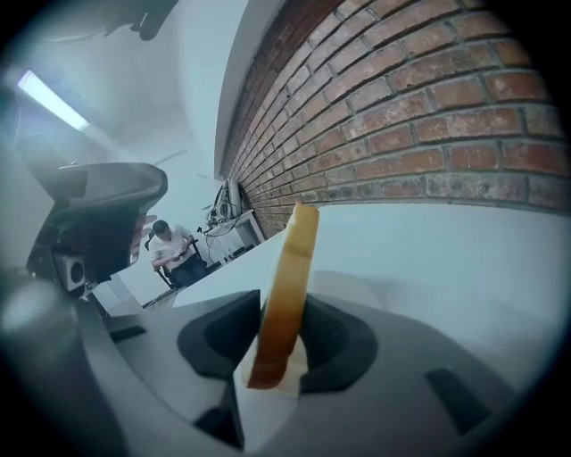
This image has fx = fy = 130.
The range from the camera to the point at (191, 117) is 1.21 m.
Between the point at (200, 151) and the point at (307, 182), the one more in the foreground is the point at (307, 182).
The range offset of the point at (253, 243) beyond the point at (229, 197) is 1.01 m.
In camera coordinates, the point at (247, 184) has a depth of 1.18 m.
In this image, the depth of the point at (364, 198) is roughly 0.37 m.
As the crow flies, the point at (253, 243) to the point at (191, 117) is 2.05 m.
